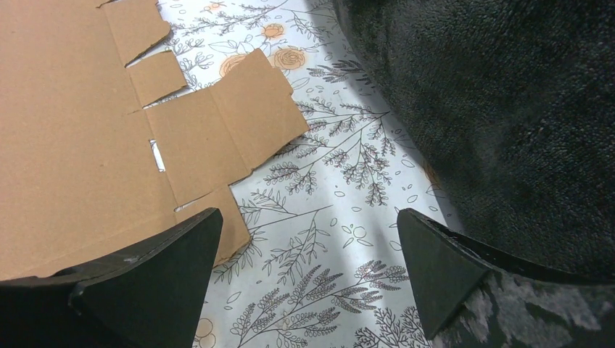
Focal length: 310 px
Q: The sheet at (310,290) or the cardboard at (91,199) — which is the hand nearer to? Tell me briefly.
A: The sheet.
